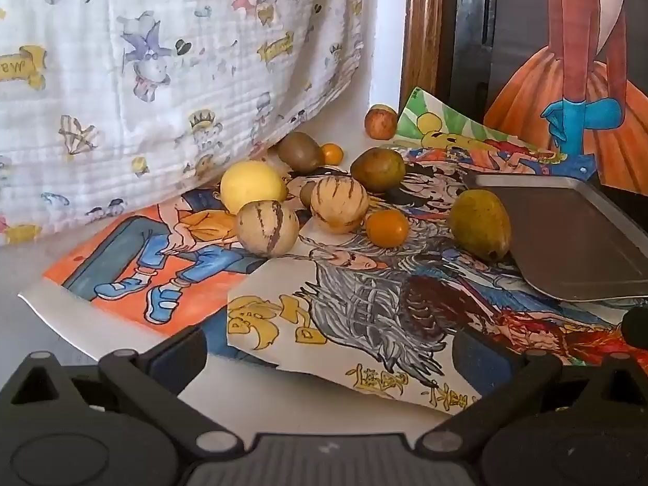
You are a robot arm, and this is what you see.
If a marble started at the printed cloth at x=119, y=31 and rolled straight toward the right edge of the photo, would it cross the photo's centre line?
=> Yes.
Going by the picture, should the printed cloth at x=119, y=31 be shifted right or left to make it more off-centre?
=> Left.
